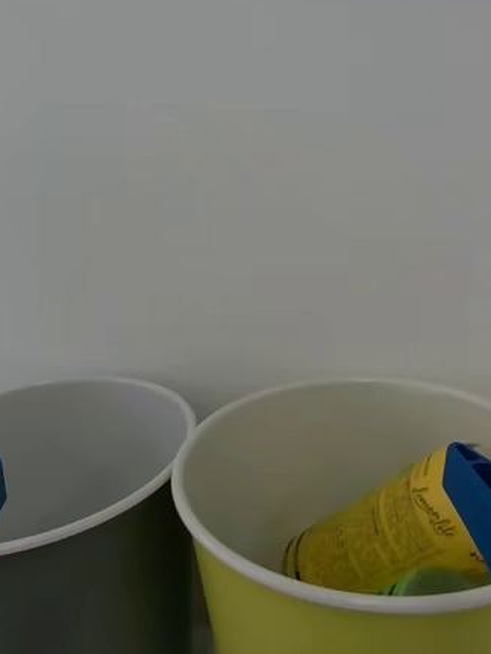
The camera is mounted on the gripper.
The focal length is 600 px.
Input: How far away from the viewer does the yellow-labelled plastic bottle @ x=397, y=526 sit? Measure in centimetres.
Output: 29.1 centimetres
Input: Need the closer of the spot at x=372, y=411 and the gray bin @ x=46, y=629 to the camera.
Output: the gray bin @ x=46, y=629
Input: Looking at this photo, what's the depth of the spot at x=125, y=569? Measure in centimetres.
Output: 31.9 centimetres
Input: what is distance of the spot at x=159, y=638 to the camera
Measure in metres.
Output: 0.364 metres
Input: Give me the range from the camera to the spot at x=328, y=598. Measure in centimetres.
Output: 23.2 centimetres
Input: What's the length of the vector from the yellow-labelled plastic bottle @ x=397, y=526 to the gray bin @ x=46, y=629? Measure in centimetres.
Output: 18.6 centimetres
